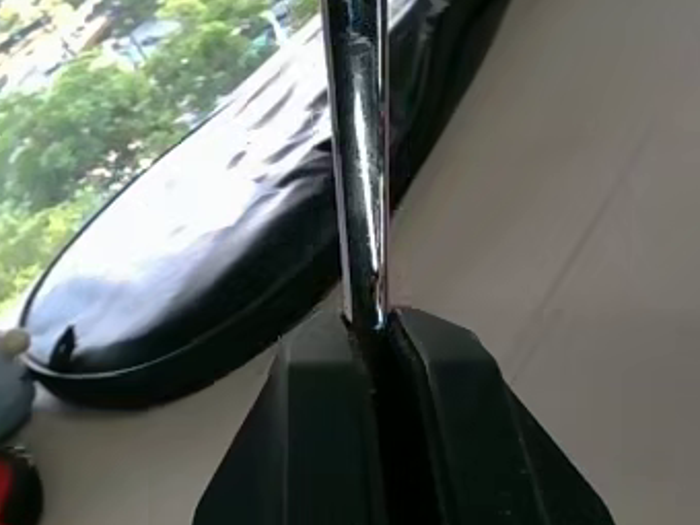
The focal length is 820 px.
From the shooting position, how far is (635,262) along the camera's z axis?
260 mm

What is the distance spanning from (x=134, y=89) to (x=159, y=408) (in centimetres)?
73.5

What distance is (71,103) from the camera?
0.938 metres

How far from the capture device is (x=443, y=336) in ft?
0.277

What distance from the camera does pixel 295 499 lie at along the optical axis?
6.2 cm

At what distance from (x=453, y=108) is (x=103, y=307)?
0.190 m

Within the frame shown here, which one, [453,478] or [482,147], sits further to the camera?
[482,147]

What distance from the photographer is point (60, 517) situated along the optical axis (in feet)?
0.988

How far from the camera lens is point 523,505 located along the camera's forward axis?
6.4cm

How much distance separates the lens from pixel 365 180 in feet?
0.320

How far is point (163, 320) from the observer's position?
0.335 metres

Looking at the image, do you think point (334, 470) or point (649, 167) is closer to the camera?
point (334, 470)

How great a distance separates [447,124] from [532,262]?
0.119 m

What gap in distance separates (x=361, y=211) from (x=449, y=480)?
41mm

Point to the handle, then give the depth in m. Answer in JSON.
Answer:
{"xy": [353, 91], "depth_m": 0.097}

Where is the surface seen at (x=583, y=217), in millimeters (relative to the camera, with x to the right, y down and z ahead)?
(81, -16, 287)

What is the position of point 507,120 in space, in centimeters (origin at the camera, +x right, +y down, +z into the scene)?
(6.9, -6.2, 35.8)

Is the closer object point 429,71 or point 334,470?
point 334,470
